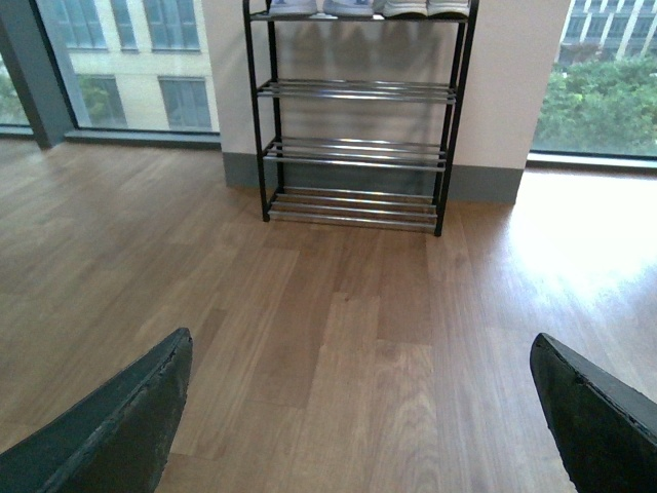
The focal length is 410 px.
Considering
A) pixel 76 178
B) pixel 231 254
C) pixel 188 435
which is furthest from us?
pixel 76 178

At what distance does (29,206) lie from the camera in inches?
49.37

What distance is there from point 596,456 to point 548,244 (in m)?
1.148

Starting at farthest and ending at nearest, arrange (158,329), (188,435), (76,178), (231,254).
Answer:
(76,178) > (231,254) > (158,329) > (188,435)

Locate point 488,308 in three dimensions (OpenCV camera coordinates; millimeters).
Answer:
(345, 124, 884)

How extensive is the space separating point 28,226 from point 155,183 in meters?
0.390

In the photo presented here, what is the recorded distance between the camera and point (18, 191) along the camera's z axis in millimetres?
1345

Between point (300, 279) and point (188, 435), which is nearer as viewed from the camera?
point (188, 435)

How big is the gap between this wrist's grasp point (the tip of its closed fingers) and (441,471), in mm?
589

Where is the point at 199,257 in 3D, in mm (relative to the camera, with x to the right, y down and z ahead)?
(-328, 15, 1038)

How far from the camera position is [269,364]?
0.758 metres

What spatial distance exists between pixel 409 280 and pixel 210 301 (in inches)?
17.97

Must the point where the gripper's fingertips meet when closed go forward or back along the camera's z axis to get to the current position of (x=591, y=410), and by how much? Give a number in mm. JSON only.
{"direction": "back", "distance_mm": 22}

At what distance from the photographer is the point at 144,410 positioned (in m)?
0.077

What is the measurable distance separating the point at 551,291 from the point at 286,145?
0.813m

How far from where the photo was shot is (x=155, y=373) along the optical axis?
0.266ft

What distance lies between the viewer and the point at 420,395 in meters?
0.695

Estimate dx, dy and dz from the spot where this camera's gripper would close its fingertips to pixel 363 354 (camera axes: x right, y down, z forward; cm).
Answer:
(5.9, 17.4, 67.5)

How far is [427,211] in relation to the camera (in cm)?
122.1

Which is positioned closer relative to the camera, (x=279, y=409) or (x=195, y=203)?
(x=279, y=409)

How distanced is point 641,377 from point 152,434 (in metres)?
0.904

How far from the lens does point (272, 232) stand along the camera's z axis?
1.136m

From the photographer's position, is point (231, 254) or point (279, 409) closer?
point (279, 409)

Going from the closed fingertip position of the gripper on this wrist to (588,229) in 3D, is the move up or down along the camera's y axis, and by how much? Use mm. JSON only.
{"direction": "up", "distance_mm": 84}

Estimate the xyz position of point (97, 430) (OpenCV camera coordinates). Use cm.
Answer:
(-3.7, 2.9, 6.5)

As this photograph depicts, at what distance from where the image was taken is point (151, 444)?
81 millimetres

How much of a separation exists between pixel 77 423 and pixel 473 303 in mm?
908
